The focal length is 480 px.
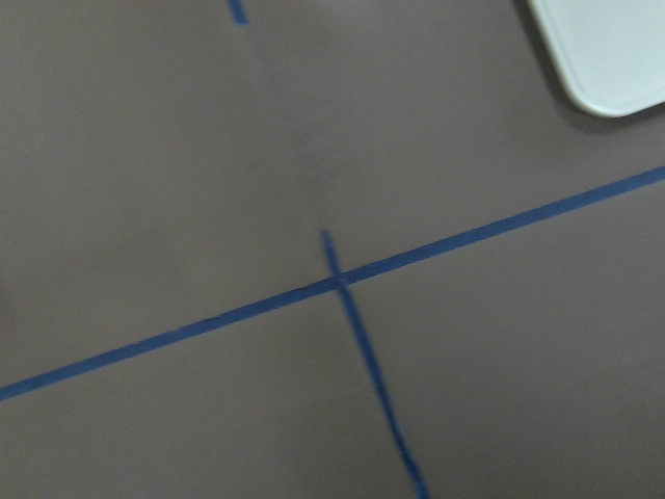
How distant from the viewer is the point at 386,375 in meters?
0.366

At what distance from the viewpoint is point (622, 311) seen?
360 mm

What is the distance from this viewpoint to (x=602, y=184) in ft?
1.181

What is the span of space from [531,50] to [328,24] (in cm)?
15.3

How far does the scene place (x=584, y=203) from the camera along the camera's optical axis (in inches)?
14.19

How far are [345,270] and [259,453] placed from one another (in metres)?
0.154

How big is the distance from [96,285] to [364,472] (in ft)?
0.820

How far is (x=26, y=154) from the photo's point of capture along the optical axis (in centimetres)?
37.3

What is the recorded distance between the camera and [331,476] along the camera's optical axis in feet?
1.204

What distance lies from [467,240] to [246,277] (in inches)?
6.65

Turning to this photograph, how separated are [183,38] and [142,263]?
175 millimetres

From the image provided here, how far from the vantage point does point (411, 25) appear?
36.4 cm

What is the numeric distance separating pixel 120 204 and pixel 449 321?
267 millimetres

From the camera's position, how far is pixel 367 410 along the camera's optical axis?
1.201 feet

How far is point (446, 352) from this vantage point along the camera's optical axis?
364 millimetres

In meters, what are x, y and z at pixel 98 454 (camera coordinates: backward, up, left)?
(-0.372, -0.156, 0.182)

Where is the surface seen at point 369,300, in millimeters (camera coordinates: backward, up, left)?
(-366, -37, -27)

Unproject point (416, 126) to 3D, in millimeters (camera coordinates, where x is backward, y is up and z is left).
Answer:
(-364, 95, -63)
